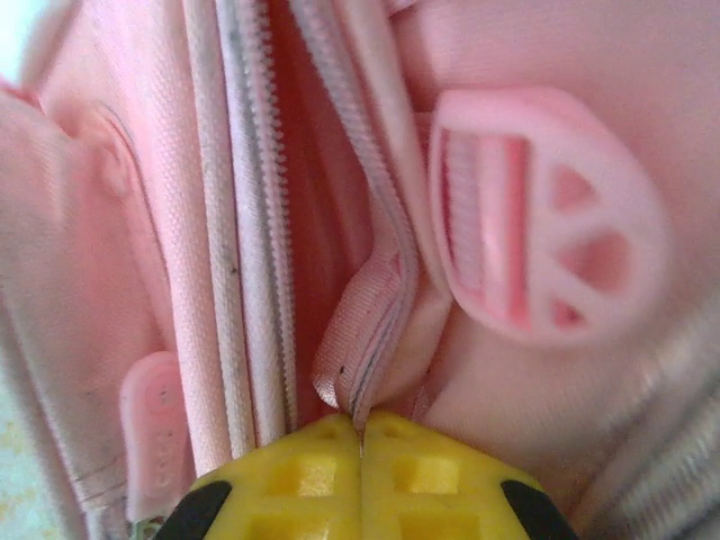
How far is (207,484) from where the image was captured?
0.066 meters

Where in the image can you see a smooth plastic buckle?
(557, 231)
